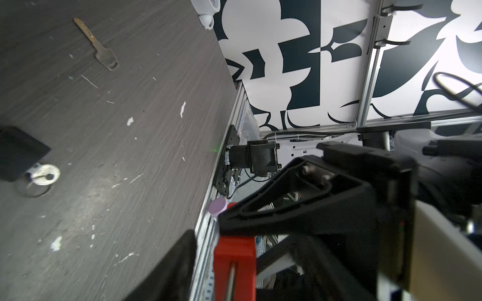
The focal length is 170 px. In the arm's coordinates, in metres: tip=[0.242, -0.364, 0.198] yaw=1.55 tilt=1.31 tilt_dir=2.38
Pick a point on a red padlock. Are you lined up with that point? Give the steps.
Red padlock: at (233, 257)
Spot straight below the gripper: (58, 228)
Offset right in the image ≈ -0.016 m (as if seen from straight overhead; perspective puts the point's pixel right of the landing spot)
Offset up in the image ≈ -0.004 m
Image right, in the arm's axes = (cos(yaw), sin(yaw)) = (cos(1.55), sin(1.55)) = (0.021, 1.000)
Image up, in the arm's axes = (-sin(yaw), cos(yaw)) = (-1.000, 0.021)
Move = offset right * image right + offset up * image up = -0.016 * (0.021, 1.000) + (-0.004) * (-1.000, 0.021) = (0.004, -0.016) m
New position = tip + move = (0.242, -0.364) + (0.004, -0.016) = (0.246, -0.380) m
Length of the move = sqrt(0.004^2 + (-0.016)^2) = 0.016 m
Lined up (within 0.02 m)? 0.016 < 0.02, so yes
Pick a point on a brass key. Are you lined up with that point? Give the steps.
Brass key: at (96, 44)
Spot straight below the gripper: (58, 228)
Offset right in the image ≈ -0.021 m (as if seen from straight overhead; perspective puts the point's pixel right of the landing spot)
Offset up in the image ≈ 0.183 m
Image right, in the arm's axes = (cos(yaw), sin(yaw)) = (cos(1.55), sin(1.55)) = (0.021, 1.000)
Image up, in the arm's axes = (-sin(yaw), cos(yaw)) = (-1.000, 0.021)
Move = offset right * image right + offset up * image up = -0.021 * (0.021, 1.000) + 0.183 * (-1.000, 0.021) = (-0.183, -0.017) m
New position = tip + move = (0.242, -0.364) + (-0.183, -0.017) = (0.059, -0.381) m
Length of the move = sqrt((-0.183)^2 + (-0.017)^2) = 0.184 m
Lined up (within 0.02 m)? 0.184 >= 0.02, so no
